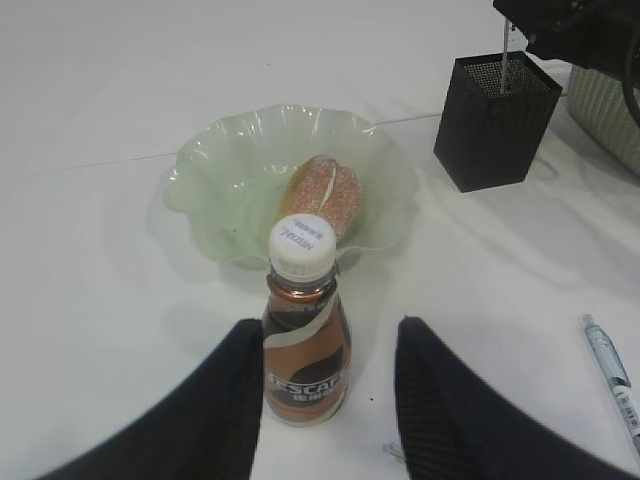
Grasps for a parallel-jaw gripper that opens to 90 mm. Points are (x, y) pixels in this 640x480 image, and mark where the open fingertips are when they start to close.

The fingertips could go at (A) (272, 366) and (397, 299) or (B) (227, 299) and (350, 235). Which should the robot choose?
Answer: B

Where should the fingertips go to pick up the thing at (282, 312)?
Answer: [[244, 292], [362, 288]]

